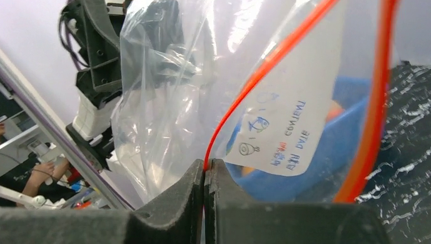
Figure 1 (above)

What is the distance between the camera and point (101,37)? 28.1 cm
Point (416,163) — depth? 49.3 cm
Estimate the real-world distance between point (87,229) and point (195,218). 7.1 cm
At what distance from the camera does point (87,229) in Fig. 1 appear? 3.2 cm
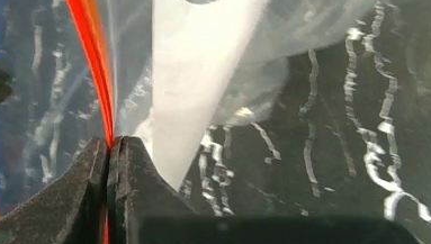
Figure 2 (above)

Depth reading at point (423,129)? 33.2 cm
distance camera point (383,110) 34.5 cm
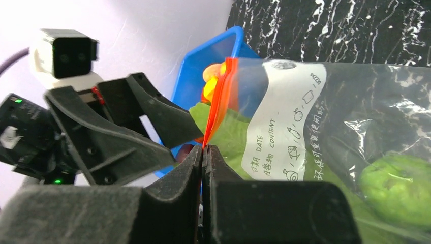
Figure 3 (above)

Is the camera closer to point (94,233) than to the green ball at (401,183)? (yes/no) yes
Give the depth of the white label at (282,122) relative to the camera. 18.4 cm
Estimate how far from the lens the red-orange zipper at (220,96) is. 16.6 cm
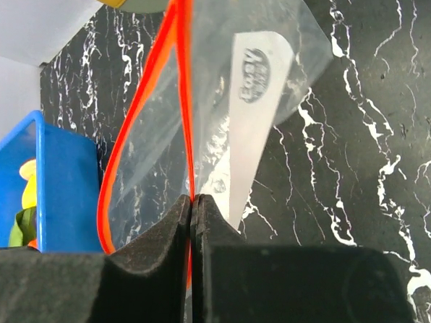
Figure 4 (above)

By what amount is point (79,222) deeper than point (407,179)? 25.2 cm
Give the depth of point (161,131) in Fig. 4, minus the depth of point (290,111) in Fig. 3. 33.5 cm
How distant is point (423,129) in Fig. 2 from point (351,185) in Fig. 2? 5.9 cm
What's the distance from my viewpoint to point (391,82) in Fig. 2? 34.3 cm
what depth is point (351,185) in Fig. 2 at 35.3 cm
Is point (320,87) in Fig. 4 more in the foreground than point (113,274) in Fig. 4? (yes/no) no
